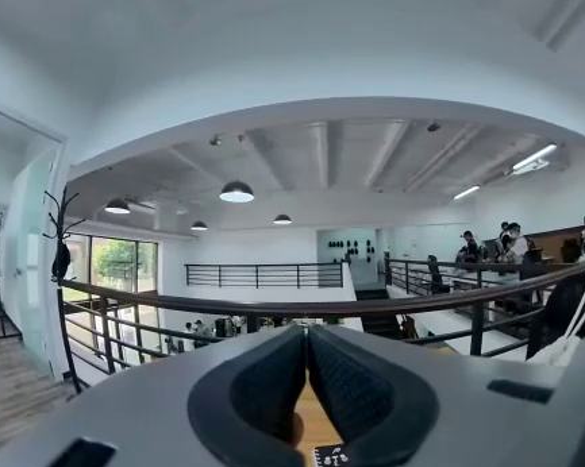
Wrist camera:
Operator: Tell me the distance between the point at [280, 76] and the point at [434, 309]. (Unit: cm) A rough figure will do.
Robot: Around 165 centimeters, point to point.
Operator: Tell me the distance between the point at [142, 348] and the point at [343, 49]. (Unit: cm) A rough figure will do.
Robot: Around 252 centimeters, point to point.
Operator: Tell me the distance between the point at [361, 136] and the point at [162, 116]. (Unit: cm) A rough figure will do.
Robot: Around 384 centimeters, point to point.
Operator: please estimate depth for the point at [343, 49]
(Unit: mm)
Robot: Maybe 1040 millimeters.
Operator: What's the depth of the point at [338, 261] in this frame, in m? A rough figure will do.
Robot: Depth: 6.88 meters.
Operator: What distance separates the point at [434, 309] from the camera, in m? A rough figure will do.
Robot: It's about 0.89 meters away.
